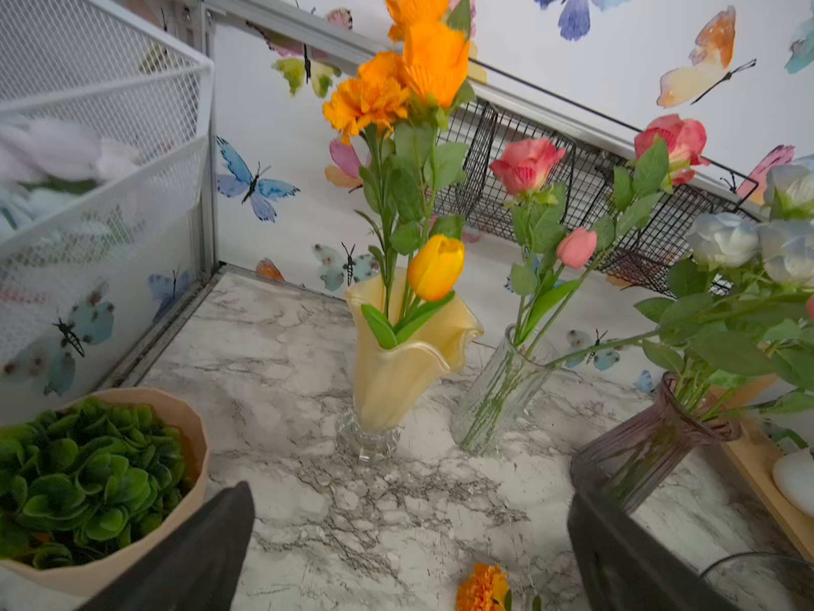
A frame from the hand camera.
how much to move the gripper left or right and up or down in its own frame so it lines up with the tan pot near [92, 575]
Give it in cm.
Left 22.0 cm, then down 17.1 cm.
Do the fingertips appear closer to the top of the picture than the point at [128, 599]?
Yes.
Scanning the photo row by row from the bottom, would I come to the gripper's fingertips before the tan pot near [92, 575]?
No.
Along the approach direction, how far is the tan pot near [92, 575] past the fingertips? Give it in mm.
72 mm.
